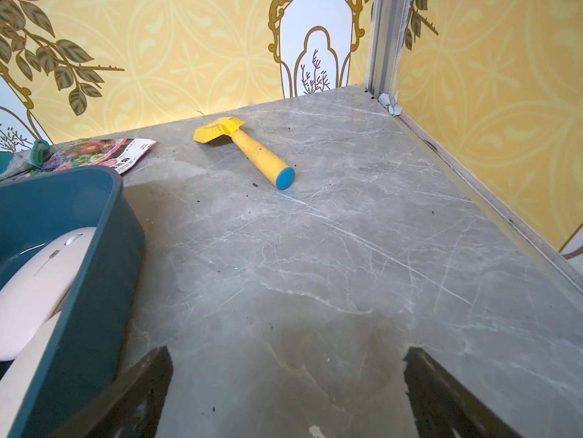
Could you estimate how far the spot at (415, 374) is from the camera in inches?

About 3.5 in.

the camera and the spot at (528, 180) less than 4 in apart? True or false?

false

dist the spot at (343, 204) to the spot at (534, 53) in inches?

8.6 in

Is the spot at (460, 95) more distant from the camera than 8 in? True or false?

true

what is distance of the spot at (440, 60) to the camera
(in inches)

About 13.8 in from the camera.

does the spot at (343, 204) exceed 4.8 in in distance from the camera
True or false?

true

